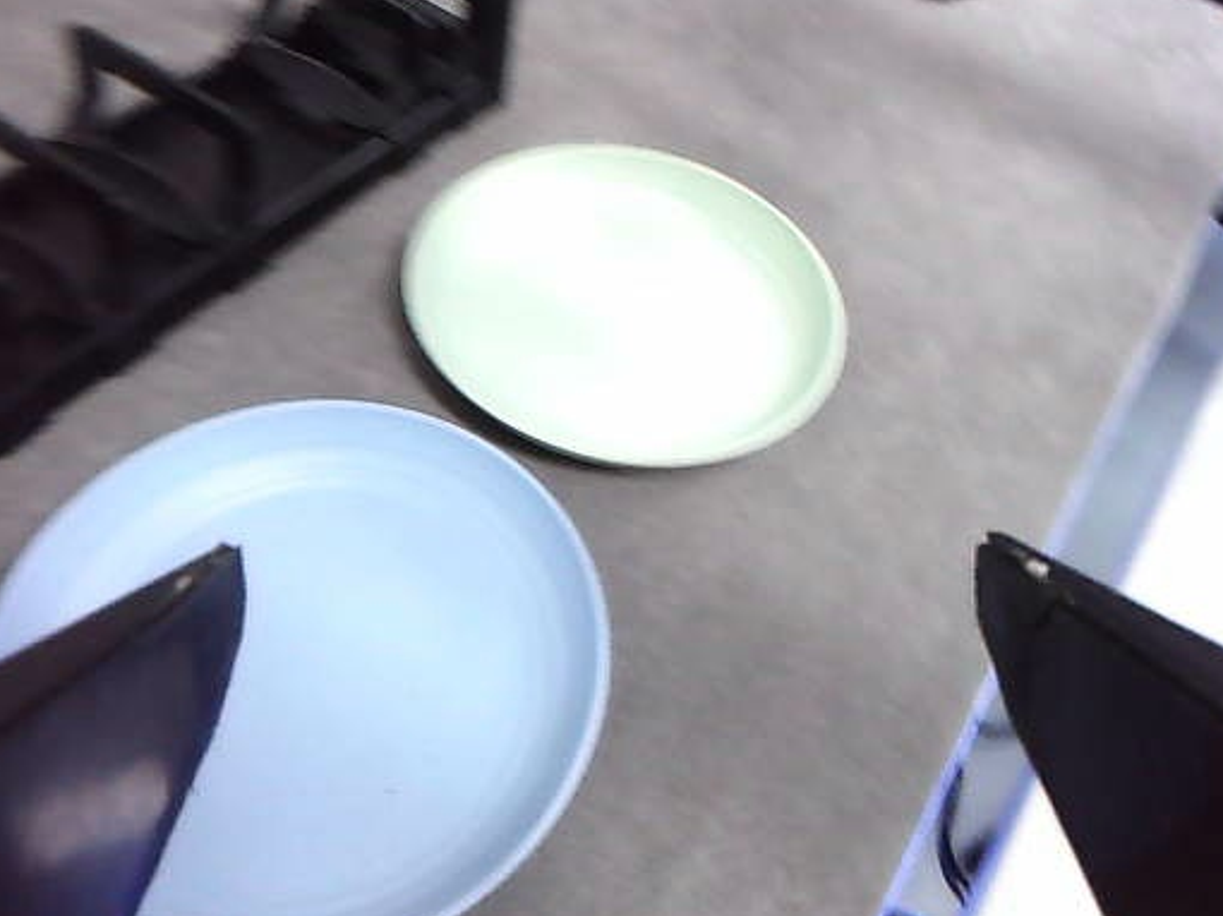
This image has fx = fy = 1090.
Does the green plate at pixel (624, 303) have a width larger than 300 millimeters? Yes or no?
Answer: No.
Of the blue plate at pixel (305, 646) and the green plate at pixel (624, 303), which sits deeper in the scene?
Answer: The green plate.
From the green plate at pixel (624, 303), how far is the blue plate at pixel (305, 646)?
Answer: 21.8 centimeters.
